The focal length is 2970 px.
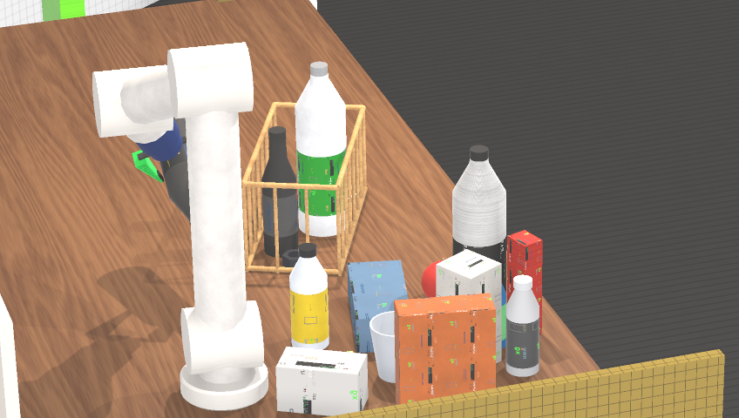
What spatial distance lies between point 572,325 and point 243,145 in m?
1.168

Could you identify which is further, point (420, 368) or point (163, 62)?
point (163, 62)

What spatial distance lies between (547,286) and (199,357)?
6.836 feet

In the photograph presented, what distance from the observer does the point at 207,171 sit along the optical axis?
14.888 ft

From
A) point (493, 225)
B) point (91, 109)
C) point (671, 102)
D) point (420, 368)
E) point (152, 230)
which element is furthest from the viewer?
point (671, 102)

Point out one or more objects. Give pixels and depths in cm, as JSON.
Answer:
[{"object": "box", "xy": [372, 295], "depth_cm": 489.9}]

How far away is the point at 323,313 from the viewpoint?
4843mm

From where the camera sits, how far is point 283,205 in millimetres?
5125

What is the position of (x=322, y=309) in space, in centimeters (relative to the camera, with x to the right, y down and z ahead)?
(-7.7, 16.4, 483.7)

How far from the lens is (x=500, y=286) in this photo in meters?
4.759

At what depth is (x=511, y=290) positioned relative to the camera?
15.988 ft

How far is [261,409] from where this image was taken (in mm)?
4695

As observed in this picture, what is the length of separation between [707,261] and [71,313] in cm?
213.8

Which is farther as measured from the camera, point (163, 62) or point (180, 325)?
point (163, 62)

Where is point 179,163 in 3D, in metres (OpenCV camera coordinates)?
(-0.316, -0.076, 4.949)

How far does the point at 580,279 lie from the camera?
665.7 centimetres

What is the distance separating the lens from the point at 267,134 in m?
5.269

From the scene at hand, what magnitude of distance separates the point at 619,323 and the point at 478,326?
1.979 meters
